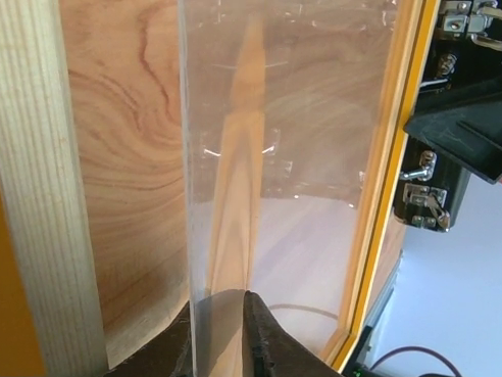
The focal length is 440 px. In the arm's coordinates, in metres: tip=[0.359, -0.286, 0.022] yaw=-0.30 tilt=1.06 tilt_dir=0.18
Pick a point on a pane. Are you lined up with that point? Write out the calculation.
Pane: pixel (283, 66)
Spot straight below the gripper: (189, 287)
Offset right in the picture ≈ 0.065 m
Offset up in the picture ≈ 0.068 m
Picture right, in the arm's axes = (cos(yaw), sin(yaw)) = (cos(-0.30), sin(-0.30)) = (0.955, -0.296)
Picture up, in the arm's axes = (-sin(yaw), cos(yaw)) = (0.296, 0.955)
Move = offset right * picture right + offset up * picture up = 0.065 * (0.955, -0.296) + 0.068 * (0.296, 0.955) = (0.082, 0.046) m
Goal = tip + move = (0.359, -0.286) + (0.082, 0.046) = (0.441, -0.240) m
Length of the move = sqrt(0.082^2 + 0.046^2) = 0.094 m
Lined up (within 0.02 m)? 0.094 >= 0.02, so no
